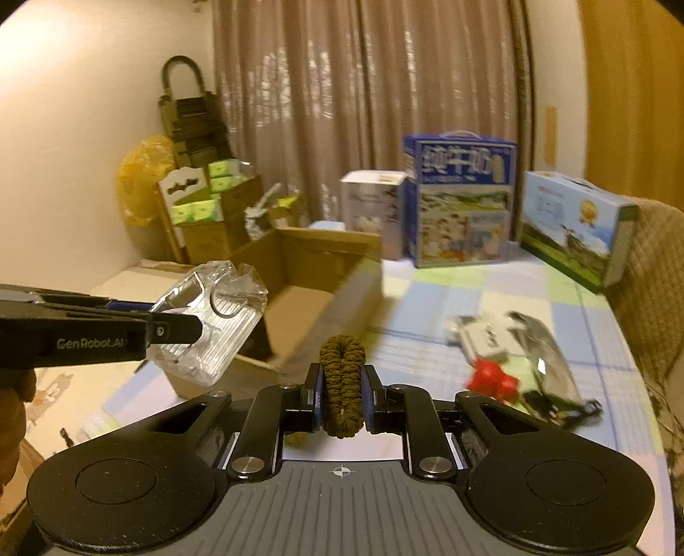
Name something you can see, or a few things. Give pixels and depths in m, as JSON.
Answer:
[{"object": "red toy", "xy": [492, 381], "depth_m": 0.354}]

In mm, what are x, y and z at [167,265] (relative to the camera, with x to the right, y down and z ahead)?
(-910, -158, 1481)

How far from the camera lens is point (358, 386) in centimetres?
12.0

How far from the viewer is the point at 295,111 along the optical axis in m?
1.63

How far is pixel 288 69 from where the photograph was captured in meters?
1.48

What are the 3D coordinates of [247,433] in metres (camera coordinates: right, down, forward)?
(-0.022, 0.032, 0.068)

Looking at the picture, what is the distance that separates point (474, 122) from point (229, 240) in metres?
1.28

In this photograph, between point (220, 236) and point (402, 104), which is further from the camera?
point (402, 104)

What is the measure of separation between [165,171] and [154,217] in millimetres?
247

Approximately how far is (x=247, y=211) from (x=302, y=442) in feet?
3.87

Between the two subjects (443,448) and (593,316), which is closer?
(443,448)

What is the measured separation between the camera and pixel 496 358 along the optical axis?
0.41m

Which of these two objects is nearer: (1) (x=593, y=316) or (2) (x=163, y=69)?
(1) (x=593, y=316)

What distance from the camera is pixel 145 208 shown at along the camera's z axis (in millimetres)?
1384

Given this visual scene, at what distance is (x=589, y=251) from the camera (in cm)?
52.2

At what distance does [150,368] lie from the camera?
455 millimetres

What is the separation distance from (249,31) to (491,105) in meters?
1.50

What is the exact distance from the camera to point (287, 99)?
5.196 feet
